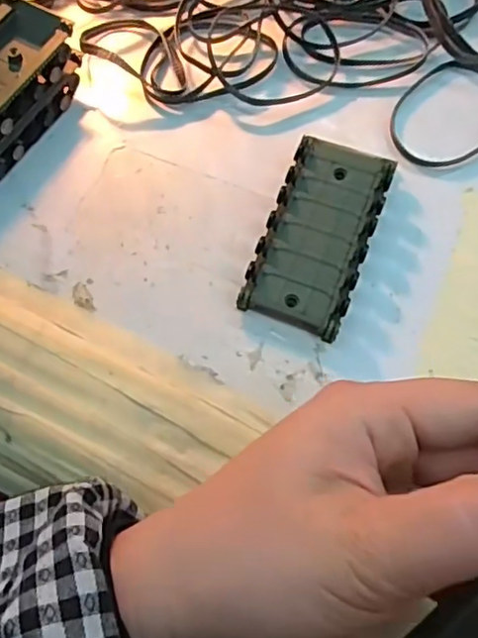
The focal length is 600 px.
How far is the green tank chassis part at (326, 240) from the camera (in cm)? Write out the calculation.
Edge pixels: (350, 147), (285, 321)
Actual span ≈ 8.0 cm
Apparent span = √((350 − 285)² + (321 − 147)²) = 186 px
Distance from the camera = focal length × actual span ÷ apparent span = 600 × 8.0 ÷ 186 = 25.8 cm
